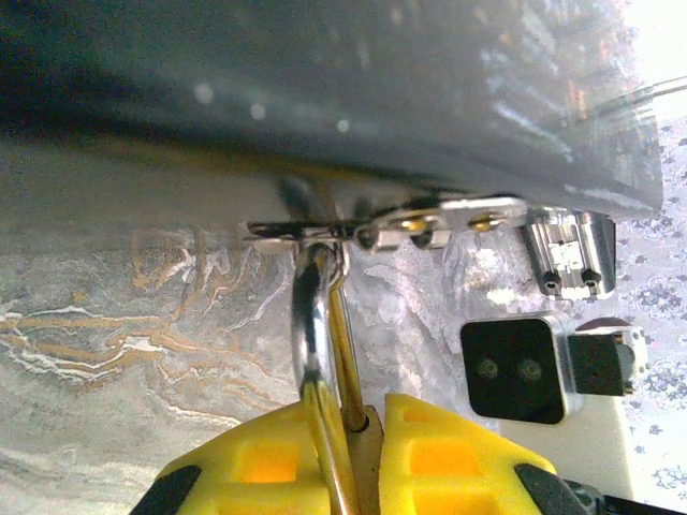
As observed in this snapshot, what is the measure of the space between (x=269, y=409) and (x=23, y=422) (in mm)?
68

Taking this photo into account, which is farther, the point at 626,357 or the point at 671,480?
the point at 671,480

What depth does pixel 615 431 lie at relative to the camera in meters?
0.157

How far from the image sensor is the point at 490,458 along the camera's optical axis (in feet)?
0.213

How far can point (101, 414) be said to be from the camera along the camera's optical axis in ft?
0.316

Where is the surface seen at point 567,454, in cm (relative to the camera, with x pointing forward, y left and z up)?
(16.6, -8.7, -7.8)

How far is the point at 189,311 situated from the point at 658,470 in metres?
0.653

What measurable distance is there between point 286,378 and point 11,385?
0.077 meters

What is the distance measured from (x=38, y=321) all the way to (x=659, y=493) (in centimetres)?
68.9

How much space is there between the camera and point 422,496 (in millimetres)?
55

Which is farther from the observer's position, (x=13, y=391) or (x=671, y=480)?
(x=671, y=480)

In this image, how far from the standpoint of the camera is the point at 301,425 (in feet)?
0.244

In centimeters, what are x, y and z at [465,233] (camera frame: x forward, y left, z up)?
(28.0, -7.7, 1.7)

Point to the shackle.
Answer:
(309, 317)

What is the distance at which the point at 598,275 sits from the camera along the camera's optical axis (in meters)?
0.364

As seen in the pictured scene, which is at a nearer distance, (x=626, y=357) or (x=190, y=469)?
(x=190, y=469)

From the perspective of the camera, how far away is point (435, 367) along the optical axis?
23.1 centimetres

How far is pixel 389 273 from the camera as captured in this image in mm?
200
